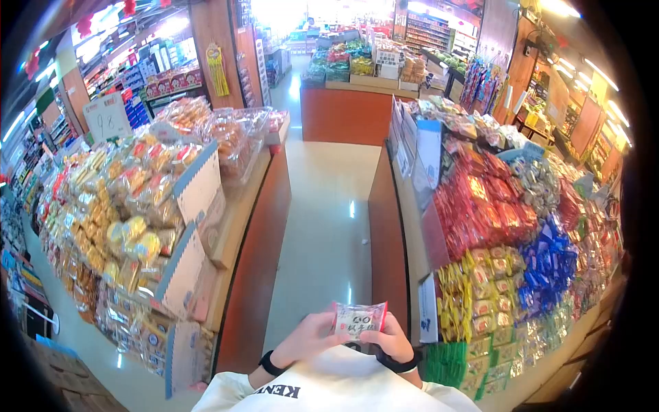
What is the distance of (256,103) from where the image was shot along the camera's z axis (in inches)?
102.23

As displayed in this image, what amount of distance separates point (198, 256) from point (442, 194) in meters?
0.816

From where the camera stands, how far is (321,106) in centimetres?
218.1

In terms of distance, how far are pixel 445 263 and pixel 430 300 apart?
136 millimetres

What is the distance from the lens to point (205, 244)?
639 mm

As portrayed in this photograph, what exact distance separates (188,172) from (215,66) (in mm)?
2257

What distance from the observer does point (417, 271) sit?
2.382ft

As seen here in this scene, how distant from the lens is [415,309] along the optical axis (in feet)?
2.170

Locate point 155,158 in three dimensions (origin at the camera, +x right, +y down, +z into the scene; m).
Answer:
(-0.451, -0.123, 0.461)

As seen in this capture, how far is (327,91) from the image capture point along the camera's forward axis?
82.29 inches

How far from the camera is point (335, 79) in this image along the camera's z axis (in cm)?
190.0

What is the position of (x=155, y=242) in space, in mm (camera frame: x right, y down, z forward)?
(-402, 104, 413)

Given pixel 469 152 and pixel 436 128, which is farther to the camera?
pixel 436 128

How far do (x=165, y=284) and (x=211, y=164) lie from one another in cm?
37.9

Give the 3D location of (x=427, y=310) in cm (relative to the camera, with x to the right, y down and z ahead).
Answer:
(37.4, 36.1, 55.9)

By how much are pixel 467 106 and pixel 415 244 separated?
131.65 inches

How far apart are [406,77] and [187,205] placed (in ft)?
7.656

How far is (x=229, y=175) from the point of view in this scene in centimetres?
71.3

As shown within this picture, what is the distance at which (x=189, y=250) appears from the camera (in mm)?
504
